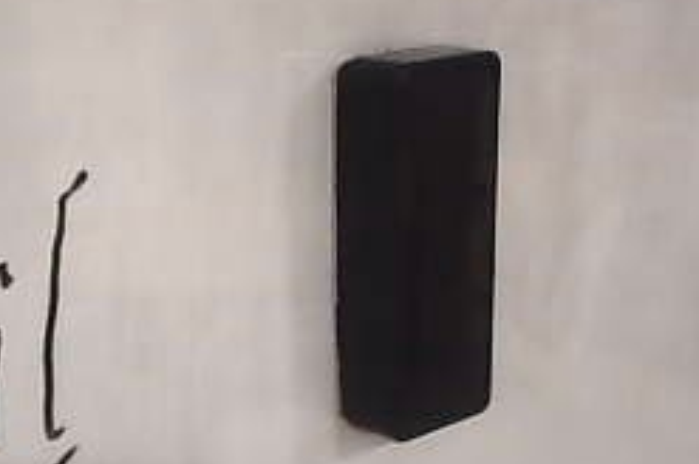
the black eraser end-to-end length	12.6 cm.
the black eraser width across	5.3 cm.
the black eraser distance from viewpoint	39.5 cm.
